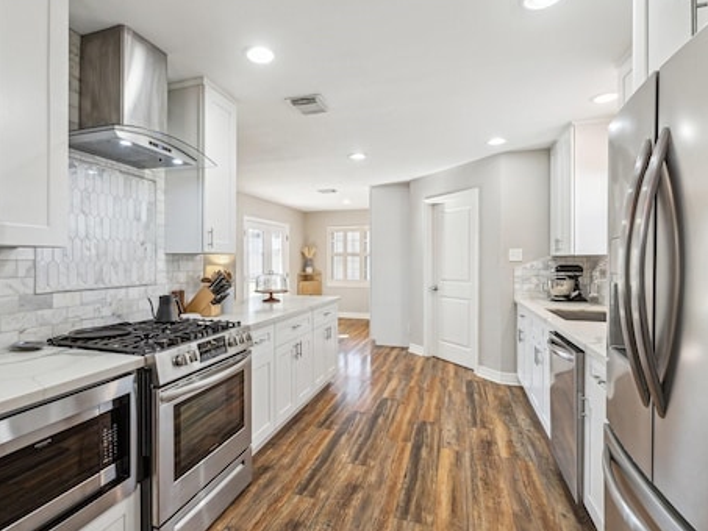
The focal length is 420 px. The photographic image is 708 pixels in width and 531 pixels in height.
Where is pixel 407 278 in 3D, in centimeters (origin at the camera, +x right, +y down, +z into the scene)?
(75, 20, 636)

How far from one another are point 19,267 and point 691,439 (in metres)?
2.34

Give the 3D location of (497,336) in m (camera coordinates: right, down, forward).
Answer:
(1.50, 0.76, 4.67)

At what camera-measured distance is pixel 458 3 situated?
1.95 metres

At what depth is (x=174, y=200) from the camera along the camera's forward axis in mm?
2684

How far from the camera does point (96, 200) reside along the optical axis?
2129 mm

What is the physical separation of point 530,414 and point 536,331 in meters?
0.78

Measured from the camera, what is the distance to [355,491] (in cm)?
236

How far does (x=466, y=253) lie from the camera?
516cm

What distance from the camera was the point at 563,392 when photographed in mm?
2424

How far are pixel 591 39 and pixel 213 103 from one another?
220 cm

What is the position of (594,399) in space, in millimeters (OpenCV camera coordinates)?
(1064, 601, 2013)

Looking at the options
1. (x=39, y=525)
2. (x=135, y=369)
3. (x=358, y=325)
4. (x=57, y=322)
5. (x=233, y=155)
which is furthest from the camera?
(x=358, y=325)

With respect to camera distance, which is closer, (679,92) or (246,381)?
(679,92)

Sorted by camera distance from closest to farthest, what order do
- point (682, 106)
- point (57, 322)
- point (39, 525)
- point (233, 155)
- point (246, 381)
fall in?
1. point (682, 106)
2. point (39, 525)
3. point (57, 322)
4. point (246, 381)
5. point (233, 155)

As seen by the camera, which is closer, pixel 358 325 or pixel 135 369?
pixel 135 369

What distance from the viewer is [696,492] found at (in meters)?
0.91

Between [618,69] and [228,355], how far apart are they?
2797mm

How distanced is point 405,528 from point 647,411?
1.38 m

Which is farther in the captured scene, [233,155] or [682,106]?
[233,155]

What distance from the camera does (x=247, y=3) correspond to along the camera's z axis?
1.85 metres

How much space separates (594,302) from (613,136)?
9.77 ft

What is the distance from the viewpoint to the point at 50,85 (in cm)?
155
